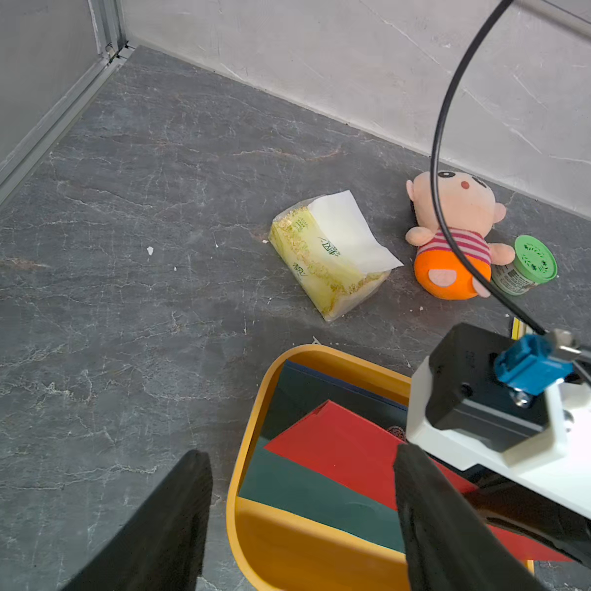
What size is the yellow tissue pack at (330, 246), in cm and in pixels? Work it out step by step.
Real span ~ 13.0 cm
Opposite edges: (298, 202), (367, 297)
Span in the image = sqrt((367 - 298)**2 + (297 - 202)**2) = 117 px
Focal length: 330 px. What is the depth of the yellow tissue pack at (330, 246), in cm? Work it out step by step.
Depth = focal length * real span / span in the image = 330 * 13.0 / 117 = 36.7 cm
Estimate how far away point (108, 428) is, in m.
0.280
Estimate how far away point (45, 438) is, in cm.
26.7
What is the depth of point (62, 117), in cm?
45.4
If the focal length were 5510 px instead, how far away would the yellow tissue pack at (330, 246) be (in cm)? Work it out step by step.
Depth = focal length * real span / span in the image = 5510 * 13.0 / 117 = 612.2 cm
